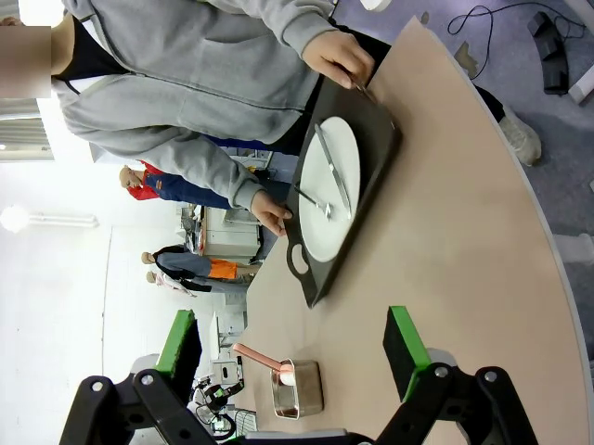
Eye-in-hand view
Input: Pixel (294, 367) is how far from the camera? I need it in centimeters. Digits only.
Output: 60.8
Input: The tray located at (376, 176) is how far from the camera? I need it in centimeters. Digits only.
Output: 44.5
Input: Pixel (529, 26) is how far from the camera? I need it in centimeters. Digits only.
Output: 86.2
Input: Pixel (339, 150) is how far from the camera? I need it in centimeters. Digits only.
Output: 52.5
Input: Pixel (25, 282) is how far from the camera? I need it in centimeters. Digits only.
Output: 392.4
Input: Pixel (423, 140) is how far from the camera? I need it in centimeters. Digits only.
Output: 38.4
